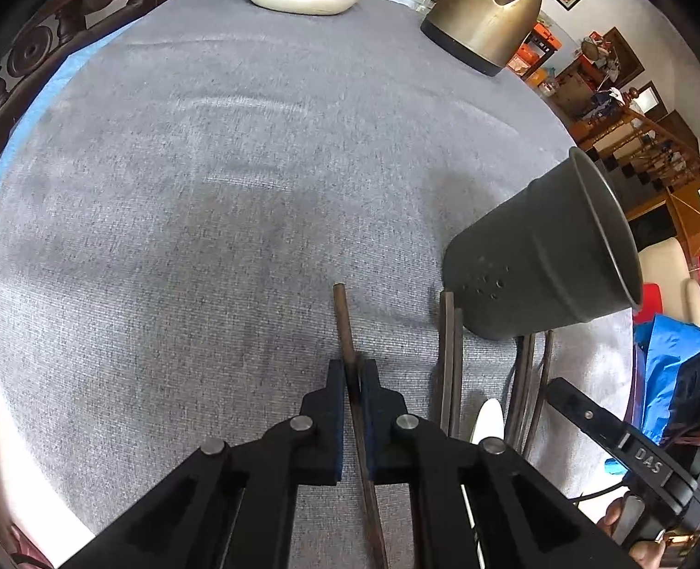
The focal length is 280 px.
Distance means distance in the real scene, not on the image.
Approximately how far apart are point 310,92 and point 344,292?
0.14 metres

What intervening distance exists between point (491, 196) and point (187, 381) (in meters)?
0.23

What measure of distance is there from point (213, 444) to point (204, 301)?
0.205 feet

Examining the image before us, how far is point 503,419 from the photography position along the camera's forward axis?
0.464 ft

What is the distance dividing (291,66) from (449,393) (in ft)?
0.80

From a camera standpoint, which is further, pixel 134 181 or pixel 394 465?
pixel 134 181

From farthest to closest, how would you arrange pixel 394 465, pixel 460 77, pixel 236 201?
pixel 460 77
pixel 236 201
pixel 394 465

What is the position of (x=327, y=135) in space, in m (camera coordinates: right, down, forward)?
(-0.013, -0.090, 0.154)

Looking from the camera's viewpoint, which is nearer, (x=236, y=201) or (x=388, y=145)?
(x=236, y=201)

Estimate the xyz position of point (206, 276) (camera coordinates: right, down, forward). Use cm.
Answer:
(-6.1, -0.4, 11.0)

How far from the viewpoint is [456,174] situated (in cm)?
18.4

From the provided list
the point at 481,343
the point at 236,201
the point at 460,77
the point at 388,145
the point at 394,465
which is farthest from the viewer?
the point at 460,77

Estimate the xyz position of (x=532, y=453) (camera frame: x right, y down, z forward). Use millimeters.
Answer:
(134, 121, 147)

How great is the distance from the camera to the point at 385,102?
184mm

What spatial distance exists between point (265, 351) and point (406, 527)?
0.12 meters

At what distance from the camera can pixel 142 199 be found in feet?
0.35

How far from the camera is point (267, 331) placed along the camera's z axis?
0.11 m

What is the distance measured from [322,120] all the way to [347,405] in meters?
0.16

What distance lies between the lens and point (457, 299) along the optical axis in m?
0.14

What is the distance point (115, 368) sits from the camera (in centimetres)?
8.5

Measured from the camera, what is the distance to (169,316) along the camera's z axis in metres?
0.10

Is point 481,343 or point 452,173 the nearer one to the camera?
point 481,343

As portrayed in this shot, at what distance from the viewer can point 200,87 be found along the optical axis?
13.5 cm
